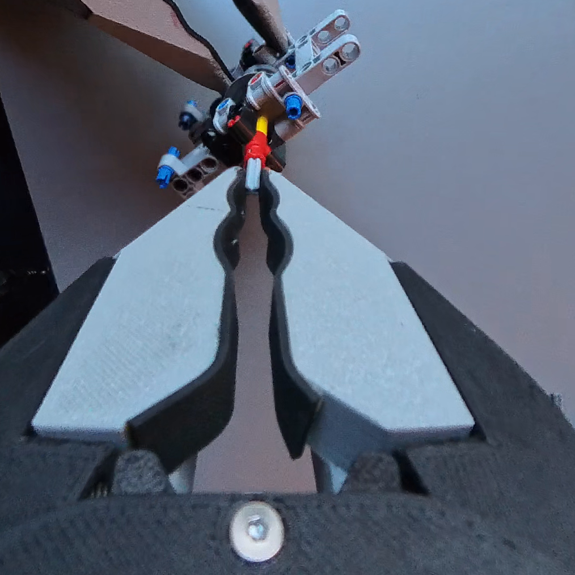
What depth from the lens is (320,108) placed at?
23.0 centimetres

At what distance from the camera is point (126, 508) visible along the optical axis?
5.5 cm

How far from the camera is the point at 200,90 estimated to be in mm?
226

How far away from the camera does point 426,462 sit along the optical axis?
66 mm

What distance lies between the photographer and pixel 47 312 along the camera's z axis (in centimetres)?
8.1

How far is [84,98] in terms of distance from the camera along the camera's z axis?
0.741 ft

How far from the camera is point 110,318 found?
0.081 meters

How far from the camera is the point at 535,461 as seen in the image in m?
0.068

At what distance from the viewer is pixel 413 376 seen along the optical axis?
76 millimetres
